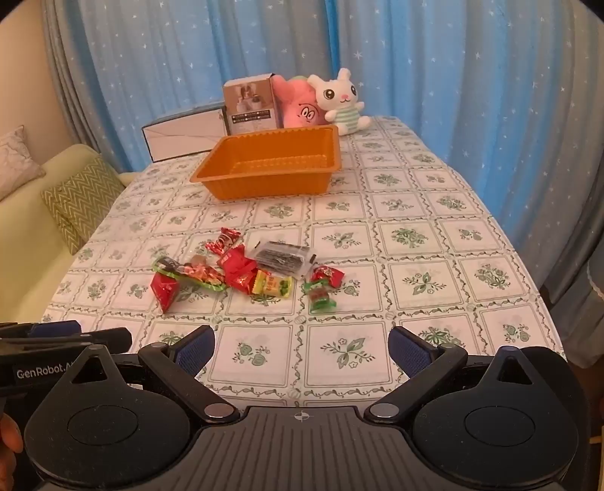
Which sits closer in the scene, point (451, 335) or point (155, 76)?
point (451, 335)

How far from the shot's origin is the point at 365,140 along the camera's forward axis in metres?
0.677

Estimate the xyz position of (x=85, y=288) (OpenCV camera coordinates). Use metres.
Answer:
(-0.389, 0.049, 0.399)

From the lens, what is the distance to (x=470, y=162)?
0.863 meters

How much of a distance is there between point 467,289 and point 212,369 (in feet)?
1.039

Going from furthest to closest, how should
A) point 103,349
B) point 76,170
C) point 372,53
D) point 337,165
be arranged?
point 76,170, point 372,53, point 337,165, point 103,349

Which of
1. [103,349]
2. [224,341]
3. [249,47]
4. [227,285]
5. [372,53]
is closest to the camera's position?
[103,349]

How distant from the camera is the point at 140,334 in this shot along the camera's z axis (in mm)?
323

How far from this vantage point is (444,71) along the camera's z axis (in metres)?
0.699

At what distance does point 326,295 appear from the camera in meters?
0.322

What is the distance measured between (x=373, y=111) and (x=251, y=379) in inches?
35.58

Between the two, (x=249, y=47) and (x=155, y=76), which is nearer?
(x=249, y=47)

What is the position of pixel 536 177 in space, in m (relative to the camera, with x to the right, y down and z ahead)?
(0.961, -0.341, 0.817)

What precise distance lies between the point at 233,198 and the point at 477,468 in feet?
1.799

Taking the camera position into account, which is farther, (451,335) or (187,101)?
(187,101)

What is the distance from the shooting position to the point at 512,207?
37.92 inches

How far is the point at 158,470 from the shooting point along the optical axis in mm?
35

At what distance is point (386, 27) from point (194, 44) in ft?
2.363

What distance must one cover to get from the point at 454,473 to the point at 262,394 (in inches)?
9.82

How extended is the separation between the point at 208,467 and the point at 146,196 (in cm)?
70.2

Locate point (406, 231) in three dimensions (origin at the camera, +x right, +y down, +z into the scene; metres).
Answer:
(0.158, -0.044, 0.403)

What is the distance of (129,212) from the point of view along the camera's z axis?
22.29 inches

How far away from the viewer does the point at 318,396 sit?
0.248 metres
